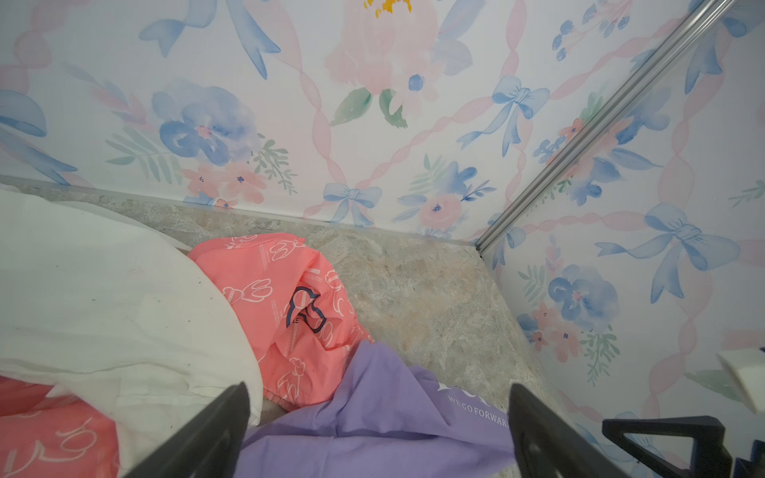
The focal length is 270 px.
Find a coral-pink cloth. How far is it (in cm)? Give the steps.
Pixel: (277, 281)
Edge pixels: (246, 236), (332, 393)
Size in pixels = √((332 - 246)² + (393 - 236)²) = 179 px
Physical size ≈ 25.4 cm
Depth = focal length · physical size / size in pixels = 270 · 25.4 / 179 = 38.3 cm
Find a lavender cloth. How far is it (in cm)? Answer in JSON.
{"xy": [397, 425], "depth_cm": 36.3}
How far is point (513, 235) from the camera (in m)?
0.839
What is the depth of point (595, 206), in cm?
65.0
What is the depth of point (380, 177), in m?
0.626
